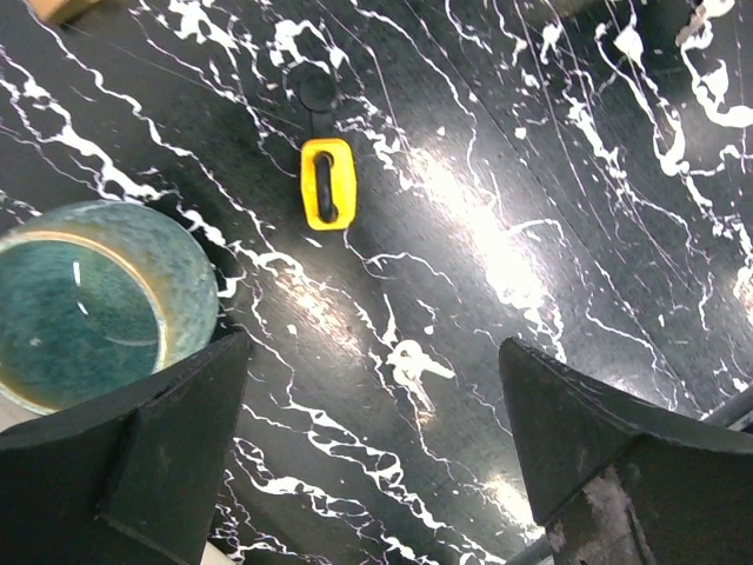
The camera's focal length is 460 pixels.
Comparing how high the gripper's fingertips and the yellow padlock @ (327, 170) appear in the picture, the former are lower.
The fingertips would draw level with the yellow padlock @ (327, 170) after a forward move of 4.3 inches.
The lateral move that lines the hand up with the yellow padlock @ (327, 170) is 0.9 inches to the left.
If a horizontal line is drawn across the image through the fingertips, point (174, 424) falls below it.
